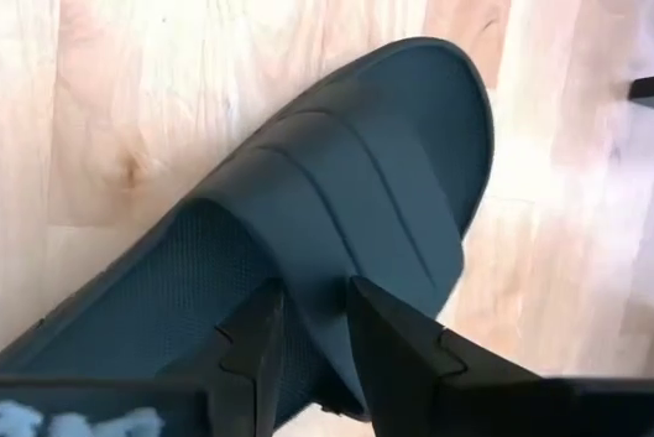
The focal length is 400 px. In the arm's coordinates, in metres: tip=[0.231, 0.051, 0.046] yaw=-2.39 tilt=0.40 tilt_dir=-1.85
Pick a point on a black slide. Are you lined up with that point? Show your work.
Black slide: at (340, 197)
Going straight down, the gripper lands at: (300, 283)
Offset right in the picture: about 0.017 m
Offset up in the picture: about 0.024 m
Picture right, in the arm's axes = (cos(yaw), sin(yaw)) = (cos(-2.39), sin(-2.39)) = (-0.731, -0.683)
Picture up, in the arm's axes = (-sin(yaw), cos(yaw)) = (0.683, -0.731)
Move = offset right * picture right + offset up * picture up = 0.017 * (-0.731, -0.683) + 0.024 * (0.683, -0.731) = (0.004, -0.029) m
Target = tip + move = (0.231, 0.051) + (0.004, -0.029) = (0.235, 0.022) m
Length of the move = sqrt(0.004^2 + (-0.029)^2) = 0.029 m
Lined up (within 0.02 m)? 0.029 >= 0.02, so no
